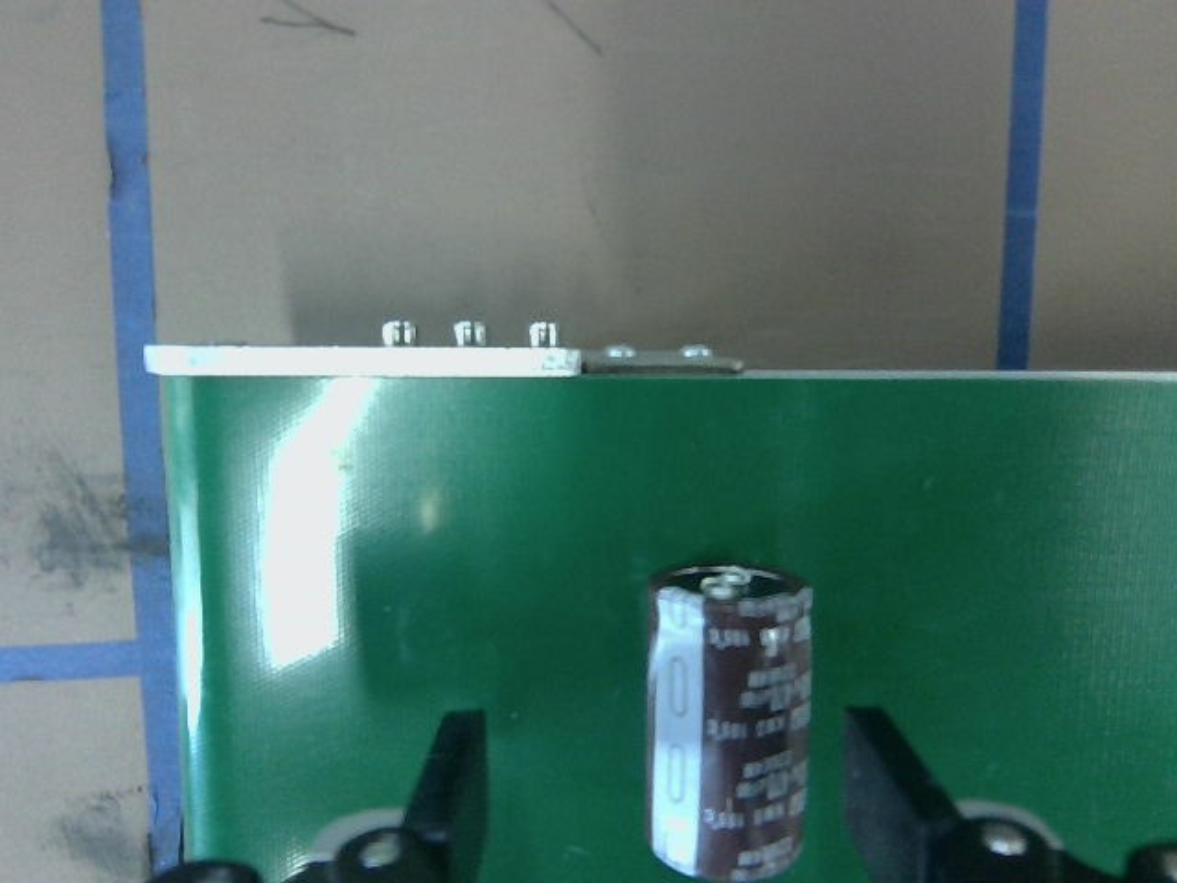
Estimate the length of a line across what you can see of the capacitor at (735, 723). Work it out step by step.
True size ≈ 3.0 cm
Edges: (648, 723), (808, 723)
Apparent size = 808 - 648 = 160 px
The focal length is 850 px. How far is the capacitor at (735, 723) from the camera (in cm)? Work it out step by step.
Depth = focal length · true size / apparent size = 850 · 3.0 / 160 = 15.9 cm
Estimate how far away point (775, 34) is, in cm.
23.2
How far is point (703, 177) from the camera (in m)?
0.234
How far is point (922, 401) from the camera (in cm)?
17.4
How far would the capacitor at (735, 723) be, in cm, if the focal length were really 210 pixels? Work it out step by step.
Depth = focal length · true size / apparent size = 210 · 3.0 / 160 = 3.9 cm
